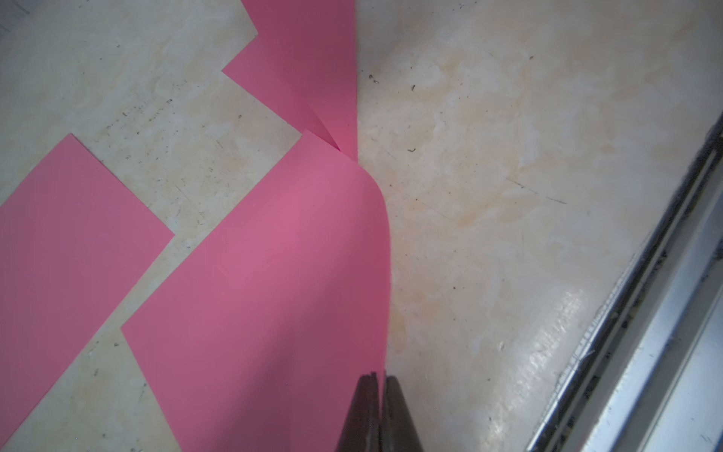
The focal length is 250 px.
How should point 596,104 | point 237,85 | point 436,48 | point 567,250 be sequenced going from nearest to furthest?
point 567,250 → point 596,104 → point 436,48 → point 237,85

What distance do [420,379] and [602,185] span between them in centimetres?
14.6

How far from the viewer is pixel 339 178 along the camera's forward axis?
0.558ft

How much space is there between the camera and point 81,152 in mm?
219

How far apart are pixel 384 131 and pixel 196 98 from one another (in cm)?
17.0

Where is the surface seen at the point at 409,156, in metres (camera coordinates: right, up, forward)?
(0.029, 0.050, 0.170)

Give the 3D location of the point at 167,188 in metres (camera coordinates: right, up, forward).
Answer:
(-0.154, 0.033, 0.195)

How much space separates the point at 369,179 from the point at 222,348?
0.429ft

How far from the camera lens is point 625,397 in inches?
4.61

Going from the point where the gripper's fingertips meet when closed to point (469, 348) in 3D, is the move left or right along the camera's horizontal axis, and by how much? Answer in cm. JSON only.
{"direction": "right", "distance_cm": 5.3}

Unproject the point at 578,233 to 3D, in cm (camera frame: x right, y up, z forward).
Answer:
(11.8, 0.1, 14.1)

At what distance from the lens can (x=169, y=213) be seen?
0.19 m

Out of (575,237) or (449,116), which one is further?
(449,116)

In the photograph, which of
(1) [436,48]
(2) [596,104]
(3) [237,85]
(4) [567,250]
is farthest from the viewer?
(3) [237,85]

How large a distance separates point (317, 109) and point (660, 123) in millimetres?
219

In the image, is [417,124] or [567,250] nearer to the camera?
[567,250]

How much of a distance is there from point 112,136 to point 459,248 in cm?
30.0

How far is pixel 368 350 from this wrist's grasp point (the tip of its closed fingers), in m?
0.04

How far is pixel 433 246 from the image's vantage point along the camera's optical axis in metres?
0.15

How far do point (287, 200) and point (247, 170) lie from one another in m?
0.04

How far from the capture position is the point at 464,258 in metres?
0.15

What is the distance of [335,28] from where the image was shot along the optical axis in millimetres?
215

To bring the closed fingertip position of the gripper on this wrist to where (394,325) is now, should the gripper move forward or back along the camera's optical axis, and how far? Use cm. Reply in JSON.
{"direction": "forward", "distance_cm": 4.6}

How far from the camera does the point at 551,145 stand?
0.516ft

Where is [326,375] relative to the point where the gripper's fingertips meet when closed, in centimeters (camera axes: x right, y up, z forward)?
(-2.2, -2.0, 4.0)

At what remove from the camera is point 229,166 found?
0.627ft
